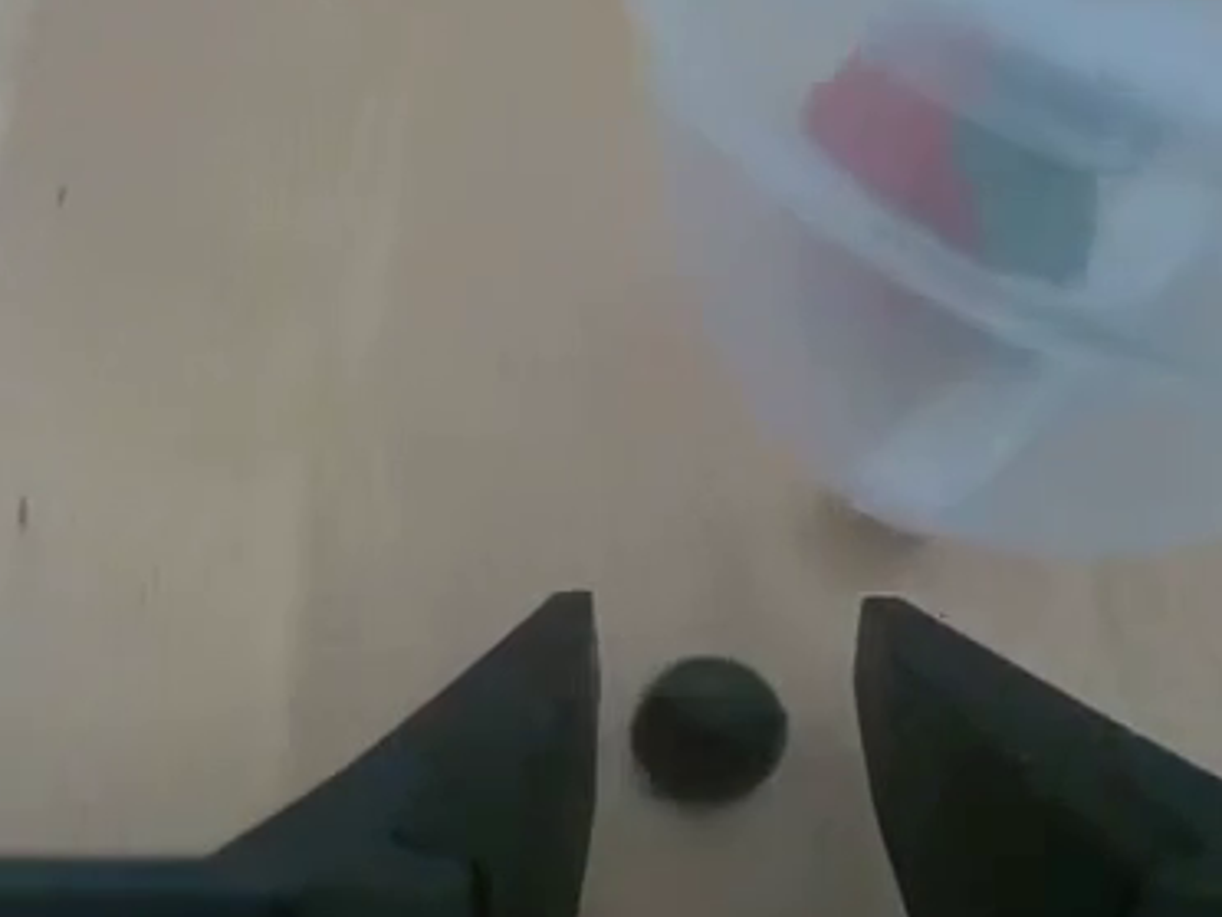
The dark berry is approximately 1.8 cm in width.
